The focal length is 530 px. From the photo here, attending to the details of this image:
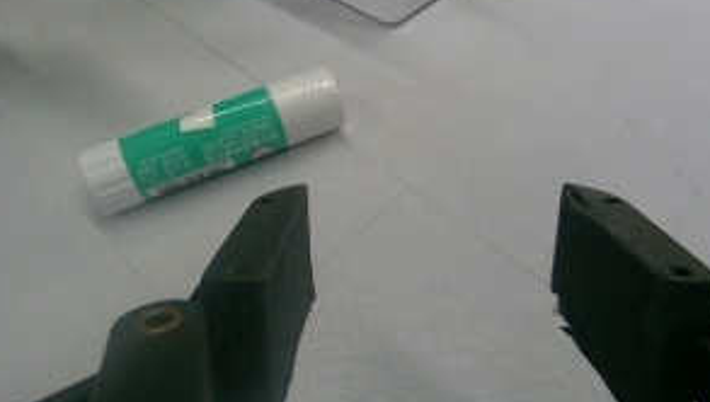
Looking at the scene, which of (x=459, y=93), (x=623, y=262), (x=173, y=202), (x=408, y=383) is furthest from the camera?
(x=459, y=93)

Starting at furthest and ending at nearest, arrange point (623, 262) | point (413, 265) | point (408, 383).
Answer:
point (413, 265) > point (408, 383) > point (623, 262)

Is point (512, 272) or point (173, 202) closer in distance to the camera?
point (512, 272)

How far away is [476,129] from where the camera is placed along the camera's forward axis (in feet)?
0.705

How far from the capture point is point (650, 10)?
25.4 cm

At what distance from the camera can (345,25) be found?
0.265m

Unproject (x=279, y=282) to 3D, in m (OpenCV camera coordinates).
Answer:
(-0.011, 0.012, 0.079)

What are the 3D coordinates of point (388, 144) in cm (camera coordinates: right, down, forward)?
(1.4, -2.3, 21.4)

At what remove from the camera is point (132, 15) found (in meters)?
0.284

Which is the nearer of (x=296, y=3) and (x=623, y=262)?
(x=623, y=262)

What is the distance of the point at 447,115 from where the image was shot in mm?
221

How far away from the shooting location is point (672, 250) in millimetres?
74

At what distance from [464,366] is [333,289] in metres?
0.049

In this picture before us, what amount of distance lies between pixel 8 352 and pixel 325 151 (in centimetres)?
12.6

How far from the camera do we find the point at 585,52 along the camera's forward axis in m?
0.238

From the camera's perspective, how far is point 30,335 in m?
0.177

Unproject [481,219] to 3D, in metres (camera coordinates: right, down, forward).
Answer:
(0.046, 0.007, 0.188)

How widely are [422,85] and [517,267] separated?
97 millimetres

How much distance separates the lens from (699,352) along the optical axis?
6.8 cm

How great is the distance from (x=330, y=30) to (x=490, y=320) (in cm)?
16.7

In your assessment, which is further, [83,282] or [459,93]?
[459,93]

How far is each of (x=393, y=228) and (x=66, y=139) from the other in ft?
0.483

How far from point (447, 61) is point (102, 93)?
0.159 meters
